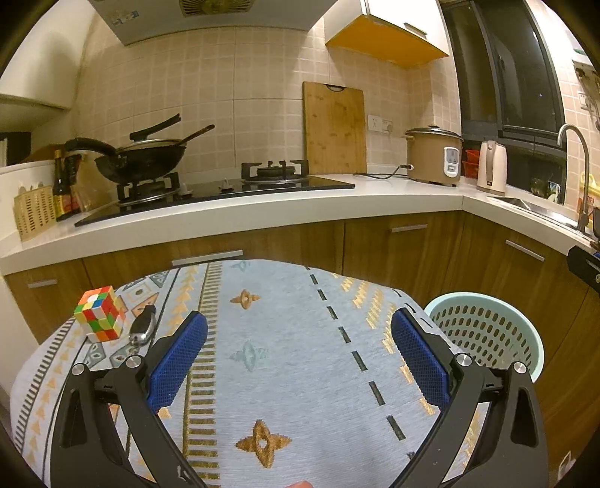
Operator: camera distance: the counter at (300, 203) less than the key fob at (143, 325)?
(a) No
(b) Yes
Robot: a
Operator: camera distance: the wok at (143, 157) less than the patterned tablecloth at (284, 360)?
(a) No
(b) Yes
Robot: a
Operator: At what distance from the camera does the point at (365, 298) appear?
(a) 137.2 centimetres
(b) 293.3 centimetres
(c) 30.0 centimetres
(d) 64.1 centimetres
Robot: c
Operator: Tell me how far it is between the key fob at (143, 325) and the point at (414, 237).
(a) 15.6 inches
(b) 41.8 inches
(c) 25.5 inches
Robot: c
